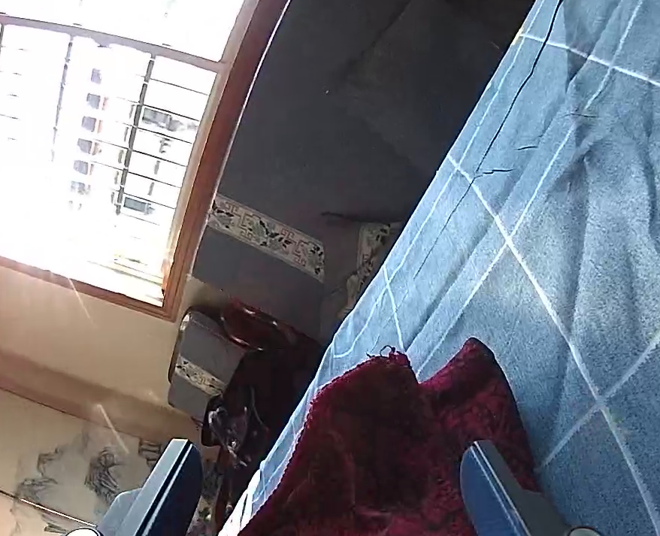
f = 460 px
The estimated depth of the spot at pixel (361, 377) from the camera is 7.8 in.
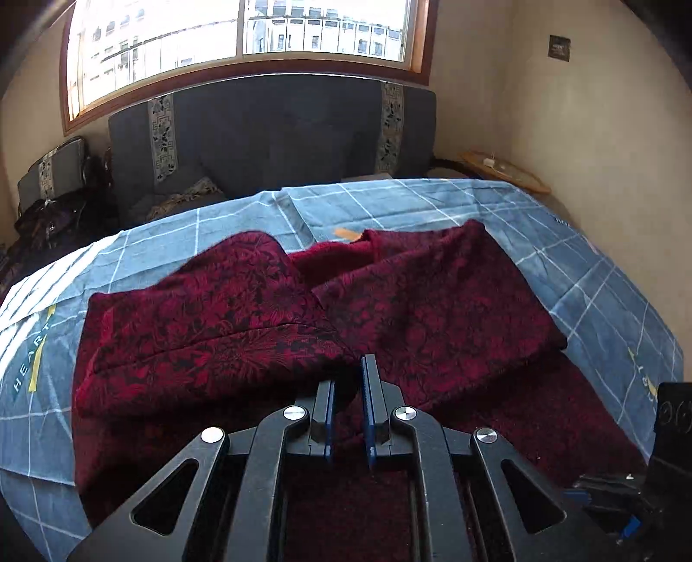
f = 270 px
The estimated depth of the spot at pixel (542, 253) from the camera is 13.8 in.
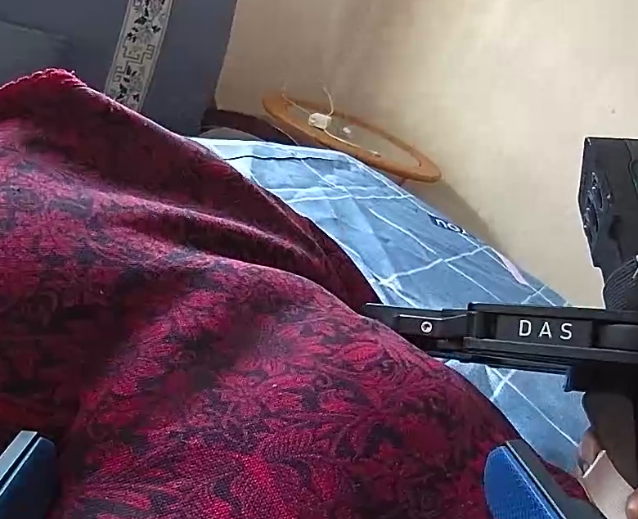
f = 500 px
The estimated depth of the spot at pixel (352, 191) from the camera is 23.7 in.
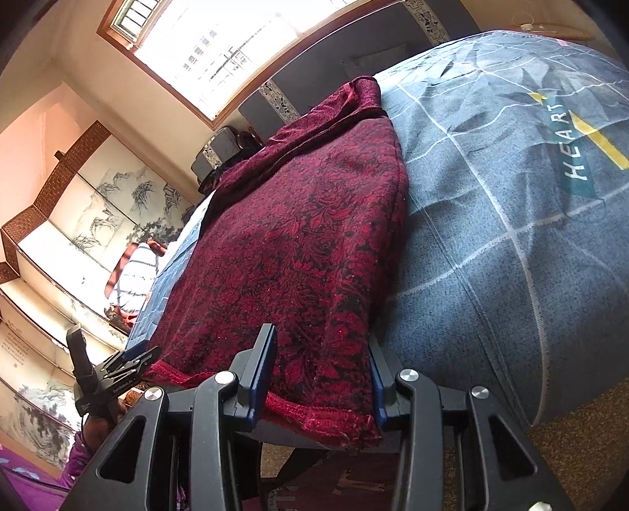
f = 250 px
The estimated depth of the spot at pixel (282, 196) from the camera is 10.6 in.
